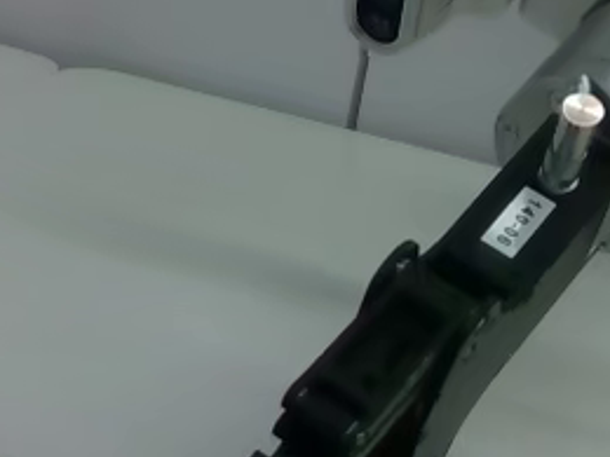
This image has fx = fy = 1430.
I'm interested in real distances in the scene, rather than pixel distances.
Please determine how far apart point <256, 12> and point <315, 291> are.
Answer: 12.4 inches
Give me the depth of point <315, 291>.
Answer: It's roughly 23.9 inches from the lens.
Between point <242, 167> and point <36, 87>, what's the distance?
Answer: approx 6.2 inches
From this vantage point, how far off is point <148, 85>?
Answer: Approximately 35.0 inches.
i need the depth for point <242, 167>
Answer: The depth is 29.9 inches.
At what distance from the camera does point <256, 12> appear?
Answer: Roughly 34.5 inches from the viewpoint.
